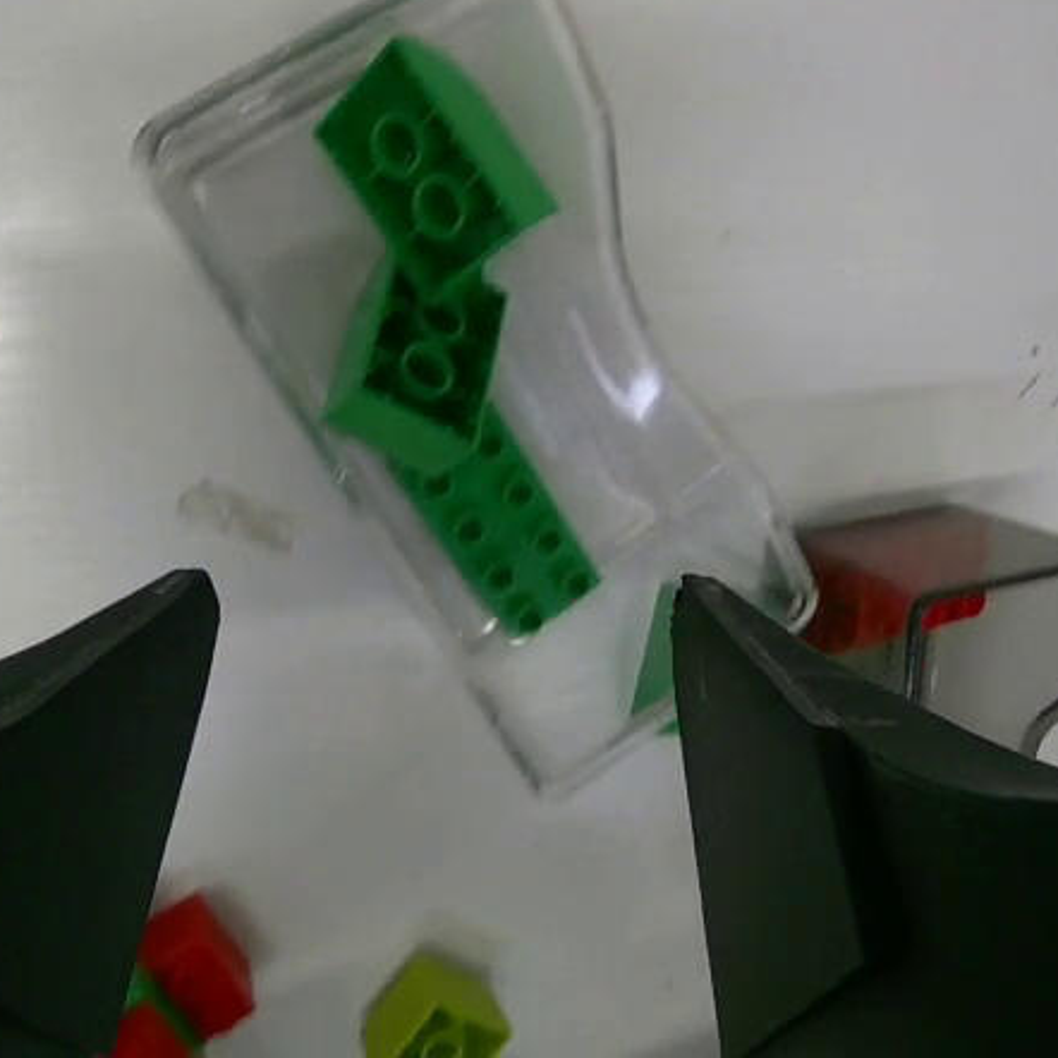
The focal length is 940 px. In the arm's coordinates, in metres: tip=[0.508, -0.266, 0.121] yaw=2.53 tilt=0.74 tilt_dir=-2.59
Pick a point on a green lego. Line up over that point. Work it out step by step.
Green lego: at (422, 147)
Where the gripper would land: (308, 477)
Error right in the picture ≈ 0.020 m
Error up in the picture ≈ 0.076 m
Picture right, in the arm's axes = (cos(yaw), sin(yaw)) = (cos(2.53), sin(2.53)) = (-0.819, 0.574)
Picture up, in the arm's axes = (-sin(yaw), cos(yaw)) = (-0.574, -0.819)
Move = error right · picture right + error up · picture up = 0.020 · (-0.819, 0.574) + 0.076 · (-0.574, -0.819) = (-0.060, -0.051) m
Target = tip + move = (0.508, -0.266) + (-0.060, -0.051) = (0.448, -0.317) m
Length of the move = √((-0.060)² + (-0.051)²) = 0.079 m
Already lined up (within 0.02 m)? 0.079 ≥ 0.02, so no
